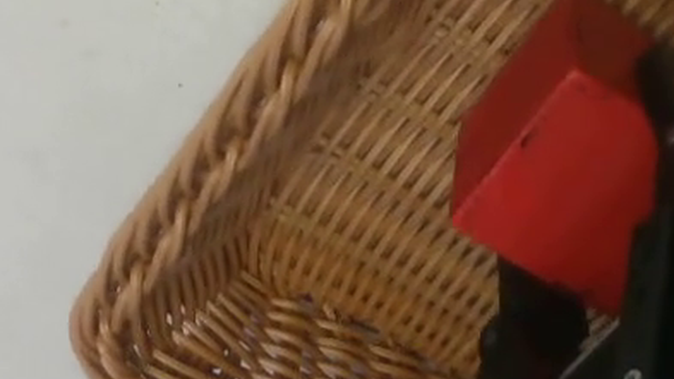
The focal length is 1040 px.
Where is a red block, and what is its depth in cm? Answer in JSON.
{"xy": [553, 175], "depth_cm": 23.6}
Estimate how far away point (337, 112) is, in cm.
29.4
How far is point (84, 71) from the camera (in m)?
0.30
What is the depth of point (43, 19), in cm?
29.0
